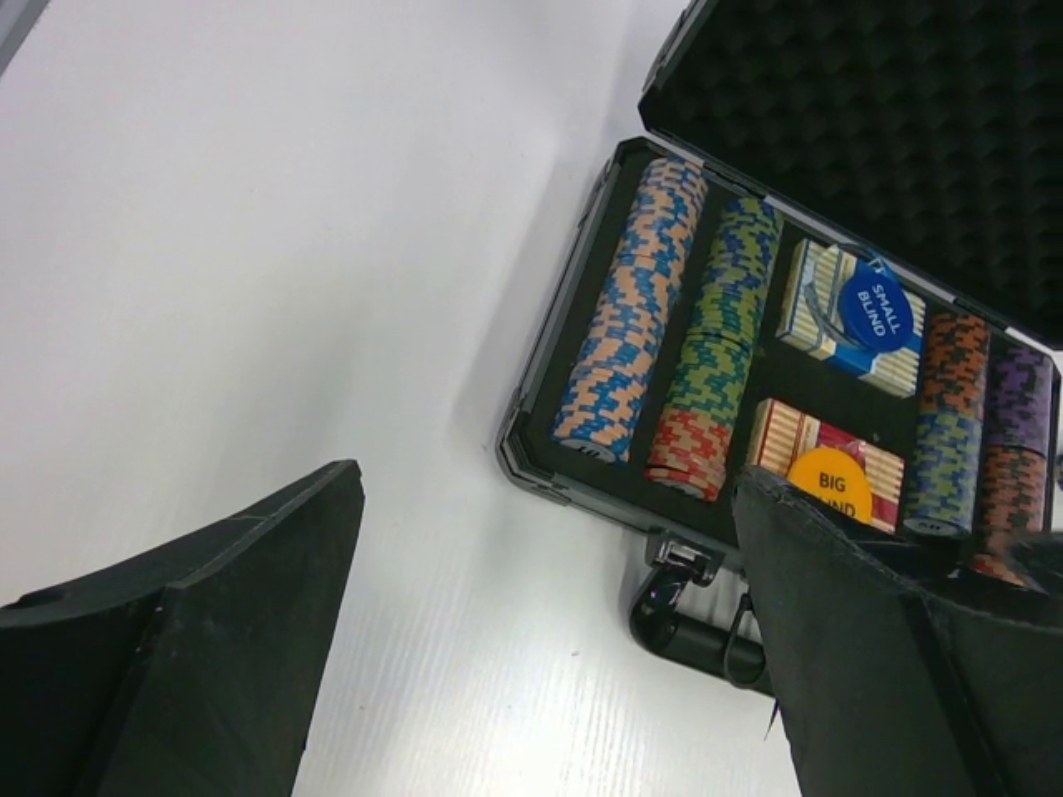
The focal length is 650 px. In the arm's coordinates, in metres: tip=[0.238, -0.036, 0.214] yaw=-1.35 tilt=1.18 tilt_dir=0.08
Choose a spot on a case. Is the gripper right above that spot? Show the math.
Case: at (887, 123)
Where the gripper would land: (428, 543)
Gap right in the picture ~ 0.217 m
Gap up in the picture ~ 0.216 m
Picture right, in the arm's axes = (cos(yaw), sin(yaw)) = (cos(-1.35), sin(-1.35)) = (0.219, -0.976)
Picture up, in the arm's axes = (-sin(yaw), cos(yaw)) = (0.976, 0.219)
Move = gap right * picture right + gap up * picture up = 0.217 * (0.219, -0.976) + 0.216 * (0.976, 0.219) = (0.258, -0.164) m
Goal = tip + move = (0.238, -0.036) + (0.258, -0.164) = (0.496, -0.200) m
Length of the move = sqrt(0.258**2 + (-0.164)**2) = 0.306 m
Lined up (within 0.02 m)? 0.306 >= 0.02, so no
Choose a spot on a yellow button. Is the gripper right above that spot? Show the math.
Yellow button: at (827, 474)
Where the gripper would land: (428, 543)
Gap right in the picture ~ 0.189 m
Gap up in the picture ~ 0.032 m
Picture right, in the arm's axes = (cos(yaw), sin(yaw)) = (cos(-1.35), sin(-1.35)) = (0.219, -0.976)
Picture up, in the arm's axes = (-sin(yaw), cos(yaw)) = (0.976, 0.219)
Move = gap right * picture right + gap up * picture up = 0.189 * (0.219, -0.976) + 0.032 * (0.976, 0.219) = (0.073, -0.177) m
Goal = tip + move = (0.238, -0.036) + (0.073, -0.177) = (0.311, -0.213) m
Length of the move = sqrt(0.073**2 + (-0.177)**2) = 0.191 m
Lined up (within 0.02 m)? 0.191 >= 0.02, so no
